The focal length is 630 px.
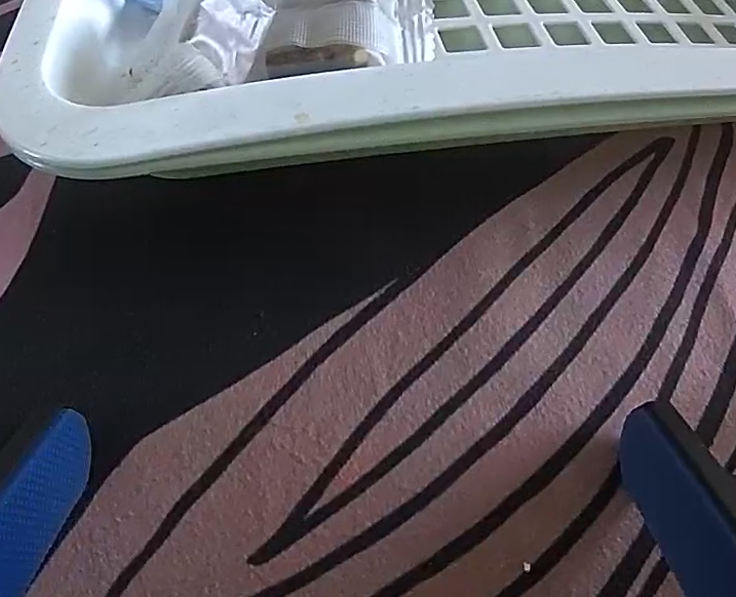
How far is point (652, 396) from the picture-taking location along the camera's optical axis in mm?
120

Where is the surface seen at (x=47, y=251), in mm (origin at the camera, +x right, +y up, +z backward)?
(-75, 9, -134)

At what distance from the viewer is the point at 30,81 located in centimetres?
11.3

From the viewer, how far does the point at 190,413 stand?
0.384 feet

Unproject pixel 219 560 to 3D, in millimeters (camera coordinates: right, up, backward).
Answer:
(-26, -47, -103)

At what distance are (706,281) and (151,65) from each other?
0.13 metres

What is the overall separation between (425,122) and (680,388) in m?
0.08

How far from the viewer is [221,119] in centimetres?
10.6

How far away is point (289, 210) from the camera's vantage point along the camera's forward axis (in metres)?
0.14

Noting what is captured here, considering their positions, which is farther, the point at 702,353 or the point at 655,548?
the point at 702,353

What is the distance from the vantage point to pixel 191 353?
123 millimetres

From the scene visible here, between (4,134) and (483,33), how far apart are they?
12.2 cm

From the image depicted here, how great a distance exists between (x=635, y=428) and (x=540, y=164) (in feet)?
0.23

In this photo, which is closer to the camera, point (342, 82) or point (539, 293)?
point (342, 82)

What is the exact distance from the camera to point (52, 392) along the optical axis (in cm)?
11.7

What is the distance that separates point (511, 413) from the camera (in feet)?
0.39

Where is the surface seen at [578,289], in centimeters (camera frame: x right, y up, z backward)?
(4.6, 0.1, -13.2)

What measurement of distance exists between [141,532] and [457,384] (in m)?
0.07

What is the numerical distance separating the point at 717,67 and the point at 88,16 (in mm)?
152

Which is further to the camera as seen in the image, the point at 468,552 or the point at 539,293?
the point at 539,293

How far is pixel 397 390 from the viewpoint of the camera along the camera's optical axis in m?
0.12
